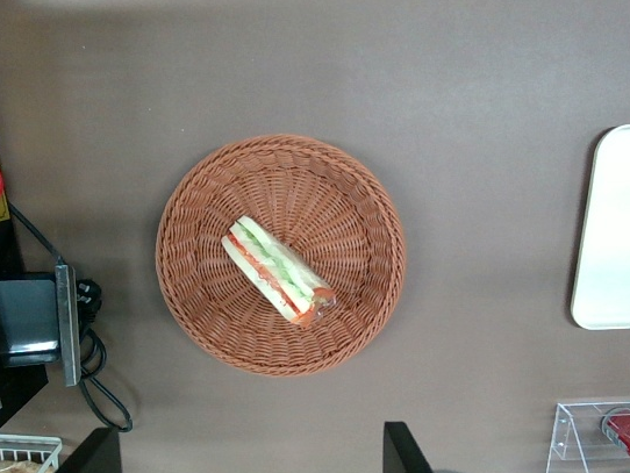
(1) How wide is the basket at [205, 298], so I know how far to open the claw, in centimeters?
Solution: Just about 29.0 cm.
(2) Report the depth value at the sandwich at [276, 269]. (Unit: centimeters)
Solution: About 49.1 cm.
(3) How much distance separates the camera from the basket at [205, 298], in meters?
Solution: Its depth is about 0.579 m.
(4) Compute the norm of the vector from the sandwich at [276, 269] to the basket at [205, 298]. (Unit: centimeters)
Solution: Around 13.6 cm, point to point.
